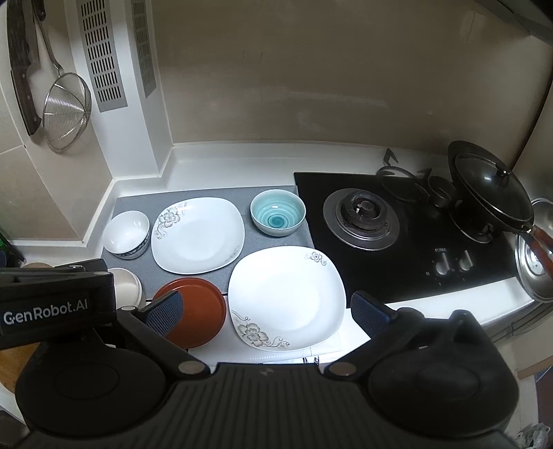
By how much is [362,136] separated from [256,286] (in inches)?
22.61

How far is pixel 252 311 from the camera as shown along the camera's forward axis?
1.514ft

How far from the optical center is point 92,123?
1.570 ft

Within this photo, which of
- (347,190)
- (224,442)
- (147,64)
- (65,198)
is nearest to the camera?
(224,442)

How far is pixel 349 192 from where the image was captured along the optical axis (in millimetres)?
675

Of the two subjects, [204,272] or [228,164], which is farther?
[228,164]

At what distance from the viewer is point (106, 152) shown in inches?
21.65

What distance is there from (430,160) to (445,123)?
0.516 ft

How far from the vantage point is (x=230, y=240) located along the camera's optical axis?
1.803 ft

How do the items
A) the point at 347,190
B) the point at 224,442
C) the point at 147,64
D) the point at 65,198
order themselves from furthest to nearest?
the point at 347,190
the point at 147,64
the point at 65,198
the point at 224,442

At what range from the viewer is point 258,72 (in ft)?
1.88

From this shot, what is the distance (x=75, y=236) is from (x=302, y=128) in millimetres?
676

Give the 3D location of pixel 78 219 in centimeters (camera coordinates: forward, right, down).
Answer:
(47.0, -43.1, -2.8)

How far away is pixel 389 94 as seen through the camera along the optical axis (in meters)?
0.62

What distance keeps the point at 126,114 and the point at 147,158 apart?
5.33 inches

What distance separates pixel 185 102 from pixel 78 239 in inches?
17.85

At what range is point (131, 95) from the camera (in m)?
0.45

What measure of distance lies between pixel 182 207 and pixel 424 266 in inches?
23.81

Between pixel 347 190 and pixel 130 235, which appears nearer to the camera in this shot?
pixel 130 235

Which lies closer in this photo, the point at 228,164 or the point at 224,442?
the point at 224,442

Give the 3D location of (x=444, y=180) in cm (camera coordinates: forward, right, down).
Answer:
(67.8, 57.5, -16.7)

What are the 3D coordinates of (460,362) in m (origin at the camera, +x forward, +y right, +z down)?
(0.048, 0.053, 0.035)

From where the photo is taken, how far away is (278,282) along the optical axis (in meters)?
0.50
